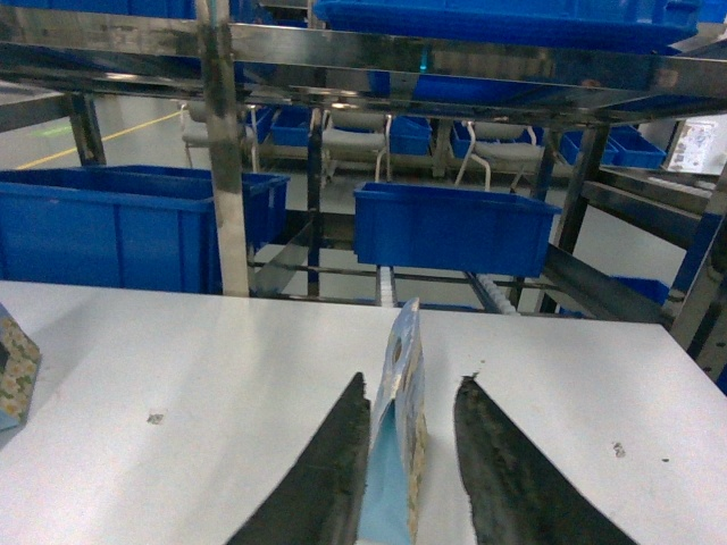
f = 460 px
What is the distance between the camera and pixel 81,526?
around 35.6cm

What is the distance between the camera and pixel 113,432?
around 43.3cm

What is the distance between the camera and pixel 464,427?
around 9.0cm

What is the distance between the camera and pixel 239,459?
around 41.7cm

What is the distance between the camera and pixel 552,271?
around 115.2cm

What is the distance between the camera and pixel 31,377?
around 48.1cm

